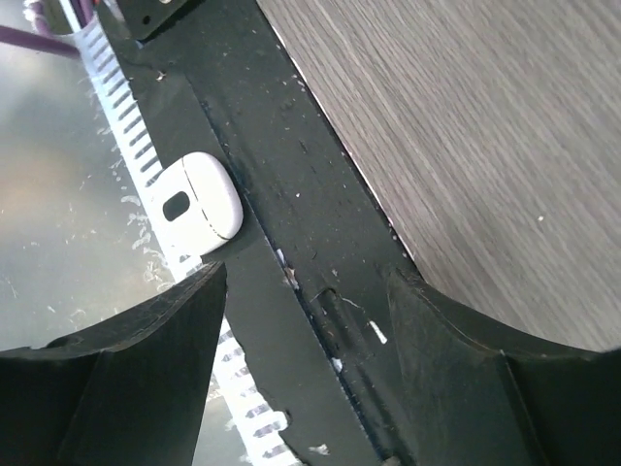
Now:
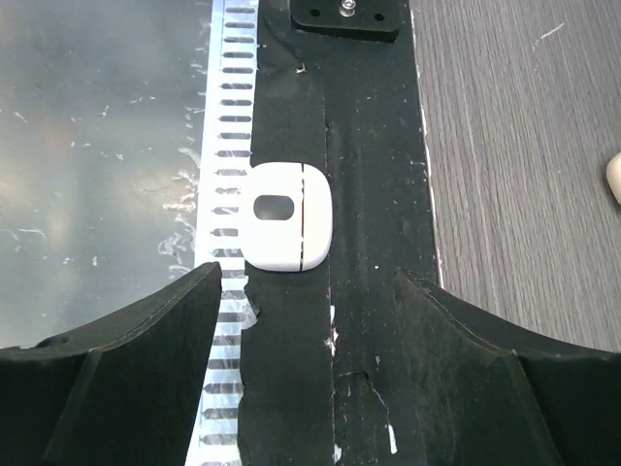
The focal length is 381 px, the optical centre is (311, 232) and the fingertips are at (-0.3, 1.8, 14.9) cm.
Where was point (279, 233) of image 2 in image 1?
[190, 224]
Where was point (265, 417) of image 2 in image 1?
[267, 364]
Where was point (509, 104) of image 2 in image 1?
out of view
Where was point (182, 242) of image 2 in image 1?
[155, 265]
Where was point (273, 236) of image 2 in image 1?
[188, 228]
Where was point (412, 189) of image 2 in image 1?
[296, 106]
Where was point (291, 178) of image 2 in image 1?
[178, 174]
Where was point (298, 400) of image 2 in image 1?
[285, 338]
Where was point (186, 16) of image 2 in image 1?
[78, 98]
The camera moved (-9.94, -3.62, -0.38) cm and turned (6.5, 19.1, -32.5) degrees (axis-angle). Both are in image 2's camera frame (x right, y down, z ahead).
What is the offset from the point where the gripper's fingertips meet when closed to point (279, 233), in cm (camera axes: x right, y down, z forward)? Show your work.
Same point in image 1: (190, 224)
Lens distortion: small
With the camera's turn undone = (190, 224) rotated by (-6.5, -19.1, 32.5) degrees = (52, 154)
Shift in x = 52 - 279 = -227 px
Pixels from centre = 52 - 311 = -259 px
Depth = (focal length * move right - pixels from centre * move ahead) / shift = (381 * (-9.94) - (-259) * (-0.38)) / (-227) = (-3787.14 - 98.42) / (-227) = -3885.56 / (-227) = 17.1 cm
Right of the camera = (x - centre x) * depth / focal length = (279 - 311) * 17.1 / 381 = -1.4 cm
Down from the camera = (y - centre y) * depth / focal length = (233 - 232) * 17.1 / 381 = 0.0 cm
Offset = (right, down, depth) - fingertips = (-1.4, 0.0, 17.1) - (-0.3, 1.8, 14.9) = (-1.1, -1.8, 2.2) cm
Between the fingers? no
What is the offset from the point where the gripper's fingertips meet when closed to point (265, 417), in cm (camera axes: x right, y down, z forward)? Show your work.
Same point in image 1: (267, 364)
Lens distortion: small
With the camera's turn undone = (267, 364) rotated by (-6.5, -19.1, 32.5) degrees = (36, 342)
Shift in x = 36 - 265 = -229 px
Pixels from centre = 36 - 311 = -275 px
Depth = (focal length * move right - pixels from centre * move ahead) / shift = (381 * (-9.94) - (-275) * (-0.38)) / (-229) = (-3787.14 - 104.5) / (-229) = -3891.64 / (-229) = 17.0 cm
Right of the camera = (x - centre x) * depth / focal length = (265 - 311) * 17.0 / 381 = -2.1 cm
Down from the camera = (y - centre y) * depth / focal length = (417 - 232) * 17.0 / 381 = 8.3 cm
Offset = (right, down, depth) - fingertips = (-2.1, 8.3, 17.0) - (-0.3, 1.8, 14.9) = (-1.8, 6.5, 2.1) cm
Between the fingers? no
